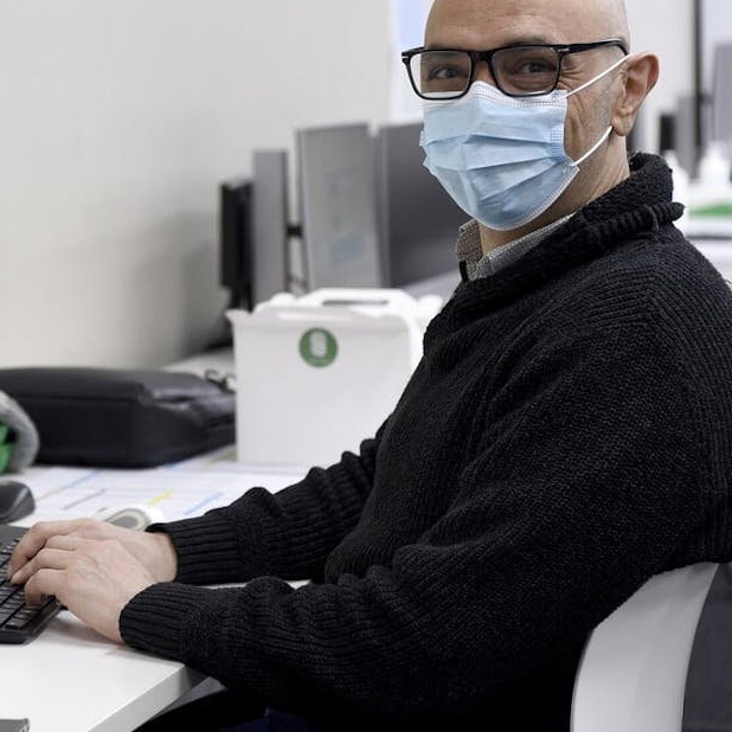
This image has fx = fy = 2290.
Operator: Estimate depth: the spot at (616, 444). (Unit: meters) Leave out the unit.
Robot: 1.589
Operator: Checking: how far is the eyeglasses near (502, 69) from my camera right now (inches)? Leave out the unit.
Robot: 71.6
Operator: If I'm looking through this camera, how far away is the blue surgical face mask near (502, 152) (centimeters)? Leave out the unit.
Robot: 181.0
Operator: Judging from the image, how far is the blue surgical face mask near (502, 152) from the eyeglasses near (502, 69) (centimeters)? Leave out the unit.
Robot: 6.7
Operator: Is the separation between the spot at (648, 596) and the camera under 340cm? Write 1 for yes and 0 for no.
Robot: 1
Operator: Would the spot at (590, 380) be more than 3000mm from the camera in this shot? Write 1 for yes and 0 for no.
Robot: 0
